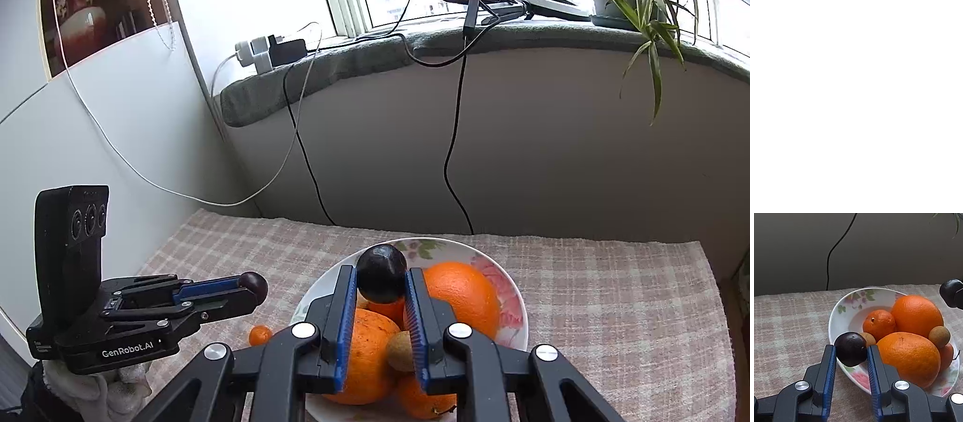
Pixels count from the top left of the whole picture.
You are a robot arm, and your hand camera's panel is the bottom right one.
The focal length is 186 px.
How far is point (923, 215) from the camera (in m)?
0.427
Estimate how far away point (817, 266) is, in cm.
39.9
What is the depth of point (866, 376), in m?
0.176
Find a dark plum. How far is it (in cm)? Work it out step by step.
Pixel: (851, 349)
Opposite edges: (847, 332), (855, 366)
Size in pixels = √((855 - 847)² + (366 - 332)²) = 35 px
Real size ≈ 2.4 cm
Depth = focal length · real size / size in pixels = 186 · 2.4 / 35 = 12.8 cm
